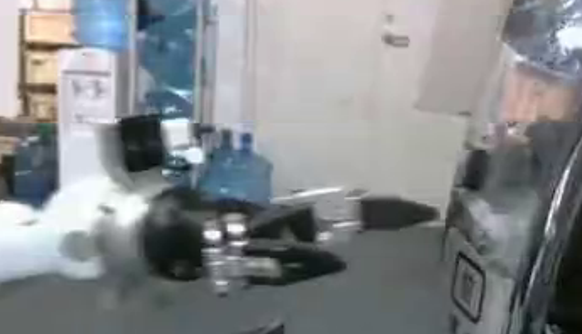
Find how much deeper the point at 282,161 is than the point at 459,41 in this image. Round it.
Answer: 1.9 m
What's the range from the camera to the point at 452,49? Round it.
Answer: 1.3 m
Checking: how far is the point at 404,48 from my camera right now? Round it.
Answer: 3.1 m
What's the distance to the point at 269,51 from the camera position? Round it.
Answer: 3.1 m
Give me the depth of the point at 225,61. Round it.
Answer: 3.1 m
